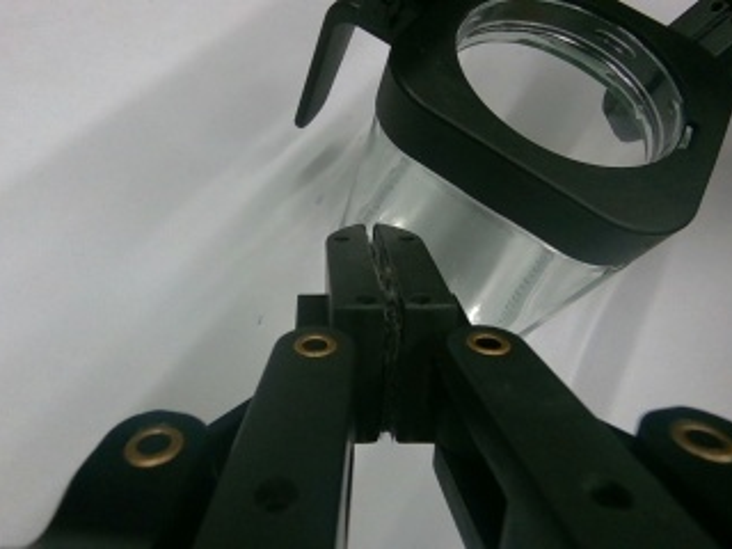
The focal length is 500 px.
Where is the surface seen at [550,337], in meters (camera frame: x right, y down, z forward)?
(0.066, 0.023, 0.184)

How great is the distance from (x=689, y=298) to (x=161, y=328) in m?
0.202

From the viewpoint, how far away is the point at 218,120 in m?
0.197

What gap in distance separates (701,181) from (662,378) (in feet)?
0.333

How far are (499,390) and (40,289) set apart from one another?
0.478 feet

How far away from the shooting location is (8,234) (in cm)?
15.3

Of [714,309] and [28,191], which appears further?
[714,309]

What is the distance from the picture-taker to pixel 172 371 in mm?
146

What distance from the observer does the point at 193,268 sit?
0.163 metres

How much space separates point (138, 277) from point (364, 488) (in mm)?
97

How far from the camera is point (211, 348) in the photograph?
15.2 centimetres

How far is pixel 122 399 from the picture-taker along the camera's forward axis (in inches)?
5.46

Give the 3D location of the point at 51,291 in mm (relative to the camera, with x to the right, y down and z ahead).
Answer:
(-99, 5, 148)

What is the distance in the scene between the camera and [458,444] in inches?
2.90

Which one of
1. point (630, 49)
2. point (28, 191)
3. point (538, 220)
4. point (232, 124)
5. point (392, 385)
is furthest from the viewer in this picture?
point (232, 124)

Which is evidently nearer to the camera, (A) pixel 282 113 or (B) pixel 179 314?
(B) pixel 179 314

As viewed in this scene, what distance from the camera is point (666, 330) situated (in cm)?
19.7

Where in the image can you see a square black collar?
(547, 149)
